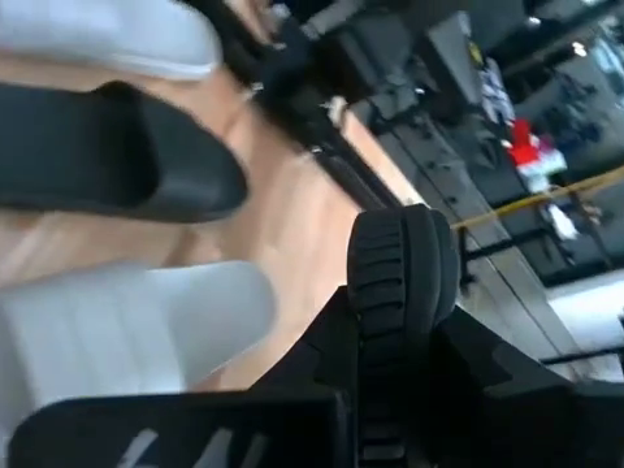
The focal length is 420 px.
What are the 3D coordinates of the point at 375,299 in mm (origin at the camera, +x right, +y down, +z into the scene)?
(13, 14, 87)

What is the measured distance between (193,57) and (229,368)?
0.299 meters

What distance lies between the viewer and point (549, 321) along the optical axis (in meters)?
4.674

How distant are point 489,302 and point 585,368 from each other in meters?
0.975

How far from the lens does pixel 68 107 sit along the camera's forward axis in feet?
1.014

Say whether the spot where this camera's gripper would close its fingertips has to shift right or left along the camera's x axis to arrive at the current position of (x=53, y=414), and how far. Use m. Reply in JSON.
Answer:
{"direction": "left", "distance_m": 0.043}

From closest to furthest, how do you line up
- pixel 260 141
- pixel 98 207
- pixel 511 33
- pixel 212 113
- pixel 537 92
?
pixel 98 207
pixel 212 113
pixel 260 141
pixel 511 33
pixel 537 92

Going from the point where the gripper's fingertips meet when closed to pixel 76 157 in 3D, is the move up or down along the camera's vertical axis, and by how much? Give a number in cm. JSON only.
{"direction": "up", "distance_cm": 7.0}

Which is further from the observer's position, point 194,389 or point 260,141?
point 260,141

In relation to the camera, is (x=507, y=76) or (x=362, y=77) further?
(x=507, y=76)

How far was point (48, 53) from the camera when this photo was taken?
1.056 feet

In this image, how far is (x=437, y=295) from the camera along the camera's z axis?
3.36 inches

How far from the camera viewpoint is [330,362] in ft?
0.221

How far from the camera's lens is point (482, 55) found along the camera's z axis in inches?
121.00

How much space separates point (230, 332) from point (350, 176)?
0.337m

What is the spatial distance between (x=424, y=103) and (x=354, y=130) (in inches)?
82.96

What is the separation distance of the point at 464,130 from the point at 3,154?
146.99 inches

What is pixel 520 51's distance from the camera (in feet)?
11.214

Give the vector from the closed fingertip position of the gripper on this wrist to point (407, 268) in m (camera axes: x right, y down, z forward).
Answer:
(-0.001, -0.012, -0.019)

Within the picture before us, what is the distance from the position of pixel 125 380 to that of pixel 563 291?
5.550 metres

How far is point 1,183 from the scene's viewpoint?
0.850ft

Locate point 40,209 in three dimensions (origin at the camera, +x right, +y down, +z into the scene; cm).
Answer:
(-17.8, -1.6, 29.6)

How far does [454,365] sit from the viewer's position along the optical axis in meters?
0.069

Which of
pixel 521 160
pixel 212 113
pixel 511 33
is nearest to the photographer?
pixel 212 113

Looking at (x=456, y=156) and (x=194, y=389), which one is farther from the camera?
(x=456, y=156)

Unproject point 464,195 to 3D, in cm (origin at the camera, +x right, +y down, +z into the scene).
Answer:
(140.0, -35.1, 373.8)

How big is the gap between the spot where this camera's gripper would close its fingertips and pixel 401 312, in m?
0.023
